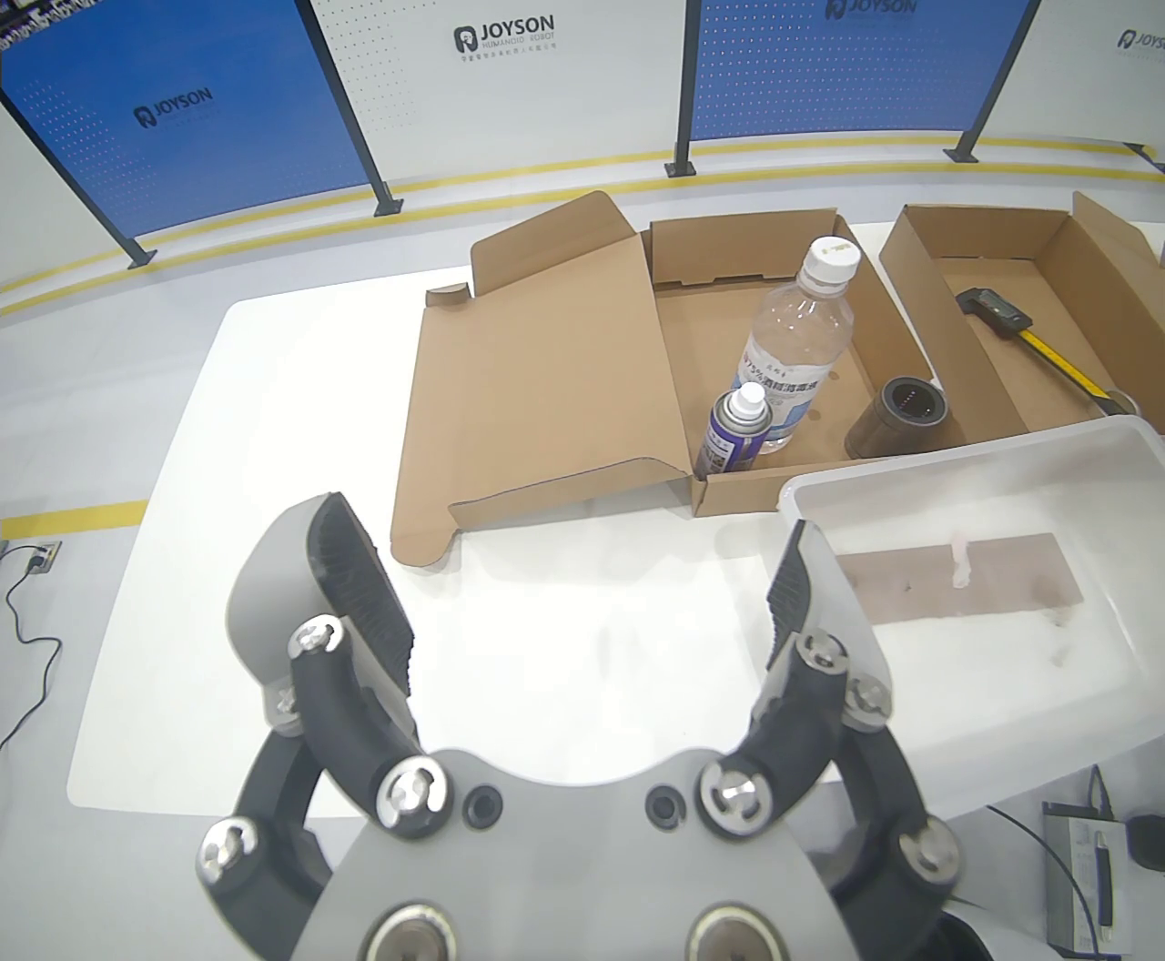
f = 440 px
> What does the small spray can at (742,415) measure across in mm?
Somewhere near 41 mm.
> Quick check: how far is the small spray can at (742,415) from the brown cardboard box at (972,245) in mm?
Estimated: 473 mm.
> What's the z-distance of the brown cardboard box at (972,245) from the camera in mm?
It's 484 mm away.
